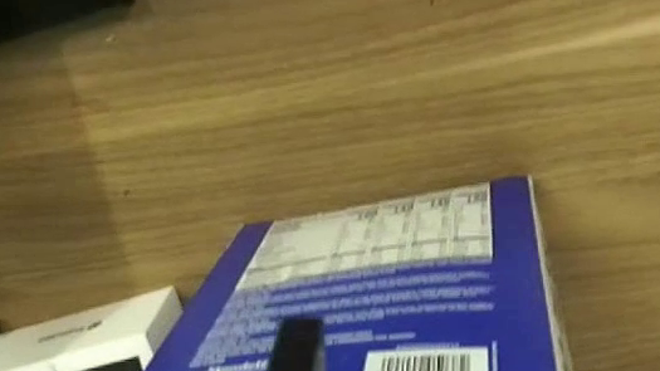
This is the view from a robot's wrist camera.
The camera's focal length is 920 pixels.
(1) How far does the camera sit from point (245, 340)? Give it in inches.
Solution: 14.4 in.
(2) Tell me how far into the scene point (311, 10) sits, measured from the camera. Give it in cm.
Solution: 48.1 cm.
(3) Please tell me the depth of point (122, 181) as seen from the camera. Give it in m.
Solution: 0.525 m.
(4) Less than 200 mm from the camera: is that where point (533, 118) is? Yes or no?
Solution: No.
